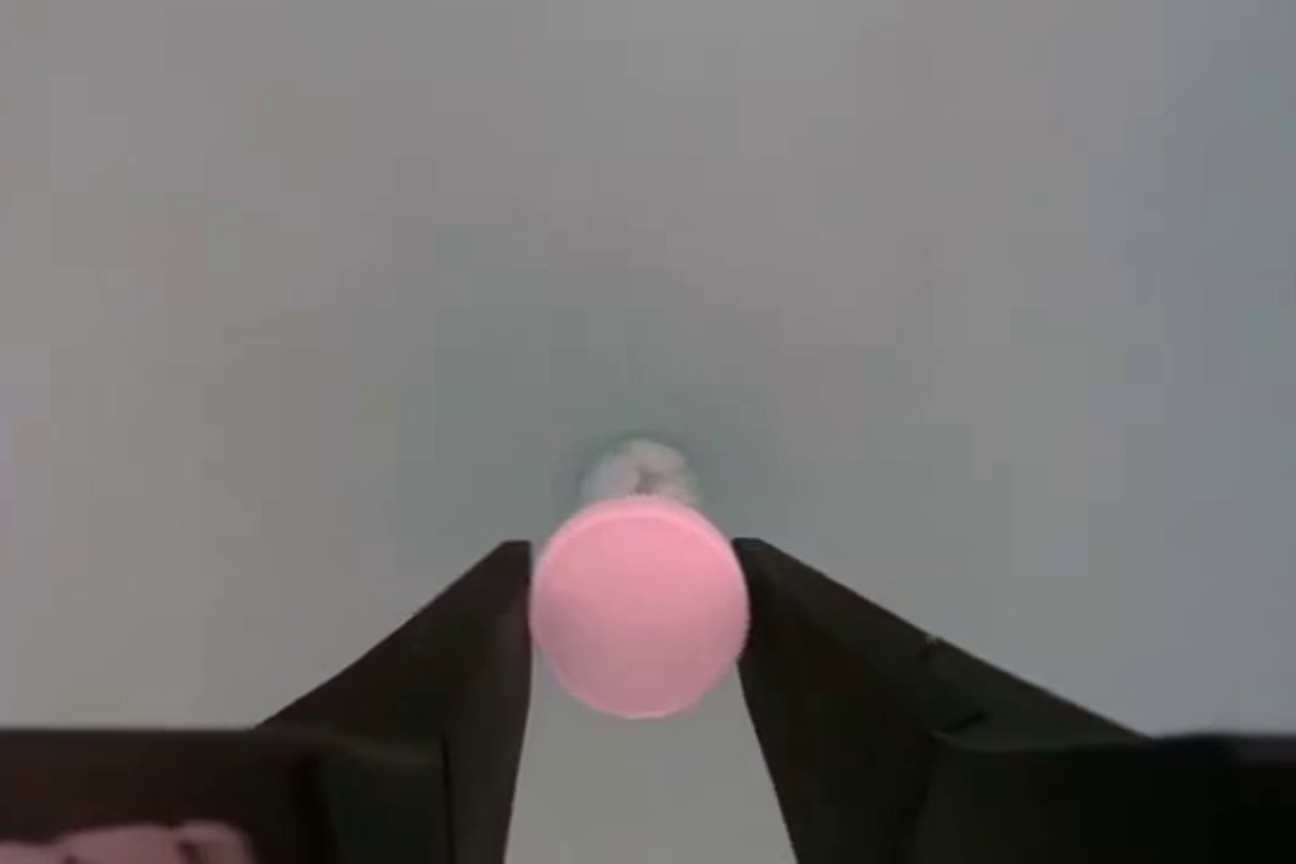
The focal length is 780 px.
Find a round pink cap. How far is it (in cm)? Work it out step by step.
Location: (637, 598)
Opposite edges: (639, 498), (639, 716)
Apparent size = 716 - 498 = 218 px
Physical size ≈ 2.6 cm
Depth = focal length * physical size / apparent size = 780 * 2.6 / 218 = 9.3 cm
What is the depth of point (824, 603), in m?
0.08
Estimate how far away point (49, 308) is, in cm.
14.3
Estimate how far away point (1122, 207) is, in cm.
13.8
